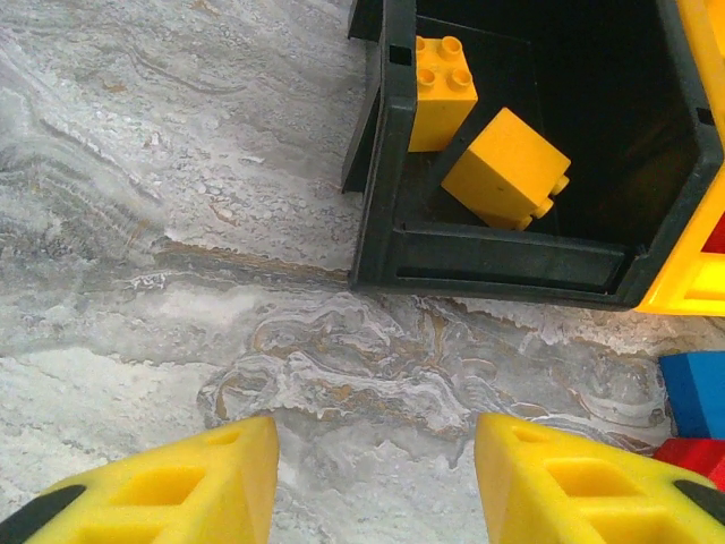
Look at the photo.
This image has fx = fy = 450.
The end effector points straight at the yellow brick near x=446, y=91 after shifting 2.9 centimetres to the right and 6.0 centimetres up.
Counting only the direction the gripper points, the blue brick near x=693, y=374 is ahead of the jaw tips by 9.1 centimetres.
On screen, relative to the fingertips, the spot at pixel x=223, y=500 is lower.
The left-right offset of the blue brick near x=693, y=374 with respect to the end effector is 14.3 centimetres to the right.
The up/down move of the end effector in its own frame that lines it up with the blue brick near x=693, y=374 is 5.4 centimetres down.
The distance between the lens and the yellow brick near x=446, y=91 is 18.1 centimetres.
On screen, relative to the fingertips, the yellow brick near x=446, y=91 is higher.
